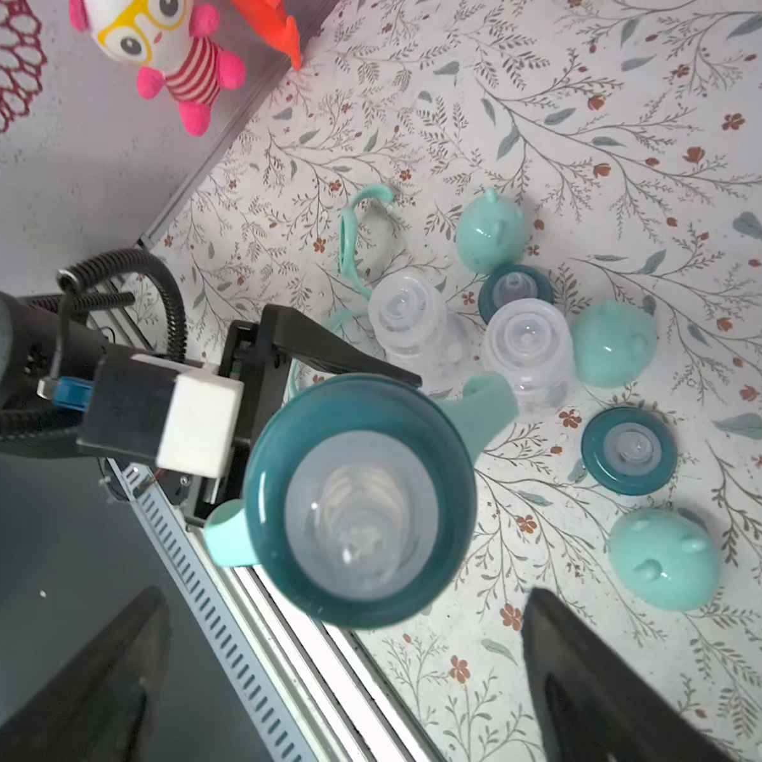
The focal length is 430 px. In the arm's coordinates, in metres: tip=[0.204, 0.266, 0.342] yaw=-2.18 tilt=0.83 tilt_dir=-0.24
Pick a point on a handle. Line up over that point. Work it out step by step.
Handle: pixel (222, 546)
Where the gripper would land: (365, 607)
Gap right in the image ≈ -0.070 m
Gap up in the image ≈ 0.009 m
Image right, in the arm's axes = (cos(yaw), sin(yaw)) = (cos(-2.18), sin(-2.18)) = (-0.572, -0.820)
Image up, in the arm's axes = (-sin(yaw), cos(yaw)) = (0.820, -0.572)
Move = gap right · image right + gap up · image up = -0.070 · (-0.572, -0.820) + 0.009 · (0.820, -0.572) = (0.047, 0.052) m
New position = tip + move = (0.204, 0.266) + (0.047, 0.052) = (0.251, 0.318) m
Distance to move = √(0.047² + 0.052²) = 0.070 m
Lined up before the move (within 0.02 m)? 0.070 ≥ 0.02, so no
